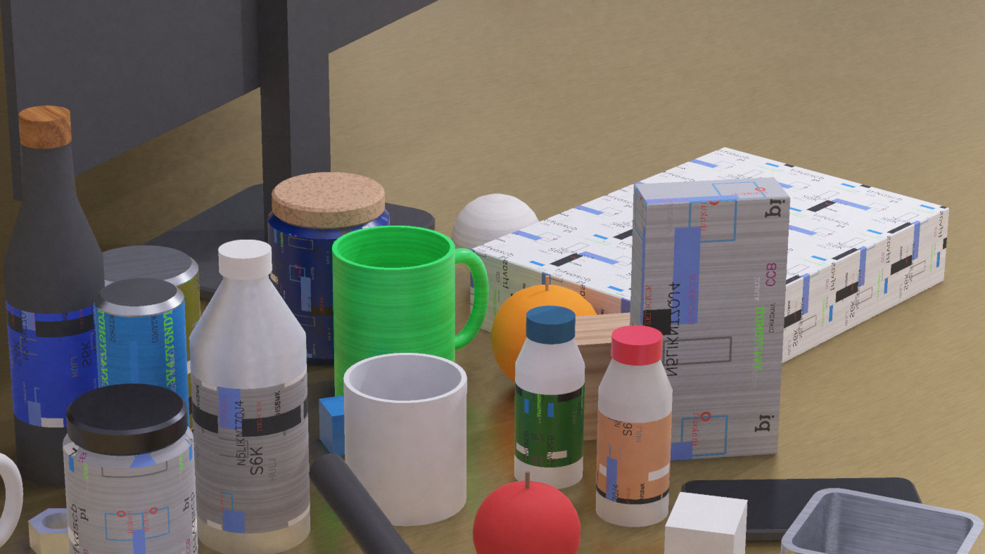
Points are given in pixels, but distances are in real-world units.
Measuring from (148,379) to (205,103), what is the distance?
1.169ft

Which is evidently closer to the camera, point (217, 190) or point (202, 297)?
point (202, 297)

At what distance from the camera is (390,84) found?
2.348m

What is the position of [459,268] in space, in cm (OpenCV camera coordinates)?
(-2.5, -0.6, 192.6)

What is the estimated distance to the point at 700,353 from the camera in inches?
62.89

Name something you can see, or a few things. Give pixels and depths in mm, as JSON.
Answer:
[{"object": "jar", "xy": [130, 472], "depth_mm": 1368}]

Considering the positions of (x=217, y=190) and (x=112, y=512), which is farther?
(x=217, y=190)

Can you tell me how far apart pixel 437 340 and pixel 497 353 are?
0.053 meters

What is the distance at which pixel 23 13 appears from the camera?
1.621m

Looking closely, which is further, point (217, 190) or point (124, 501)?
point (217, 190)

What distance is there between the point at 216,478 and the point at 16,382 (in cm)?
16.3

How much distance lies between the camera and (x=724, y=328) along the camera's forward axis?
1.594 m

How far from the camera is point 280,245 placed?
1738mm

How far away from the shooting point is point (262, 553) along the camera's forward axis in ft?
4.928

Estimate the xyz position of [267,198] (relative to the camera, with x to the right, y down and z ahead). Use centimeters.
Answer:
(-16.7, -5.8, 191.2)

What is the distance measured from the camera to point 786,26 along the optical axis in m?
2.532

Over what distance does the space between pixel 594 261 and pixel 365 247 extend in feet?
0.563

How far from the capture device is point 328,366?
5.764 feet
